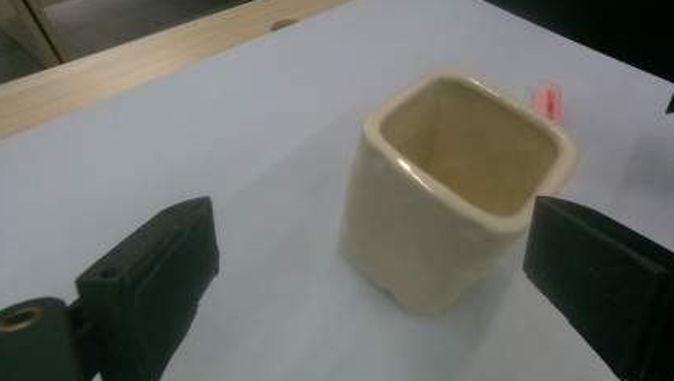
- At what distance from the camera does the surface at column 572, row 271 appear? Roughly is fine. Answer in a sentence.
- The estimated depth of the surface at column 572, row 271 from the camera is 78 mm.
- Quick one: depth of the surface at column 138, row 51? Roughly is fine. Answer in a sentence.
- Along the camera's viewing axis, the surface at column 138, row 51 is 369 mm out.
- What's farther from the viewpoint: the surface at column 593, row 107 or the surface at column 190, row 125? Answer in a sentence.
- Of the surface at column 593, row 107 and the surface at column 190, row 125, the more remote from the camera is the surface at column 593, row 107.
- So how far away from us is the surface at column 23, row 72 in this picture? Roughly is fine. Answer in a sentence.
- The camera sees the surface at column 23, row 72 at a depth of 1235 mm.
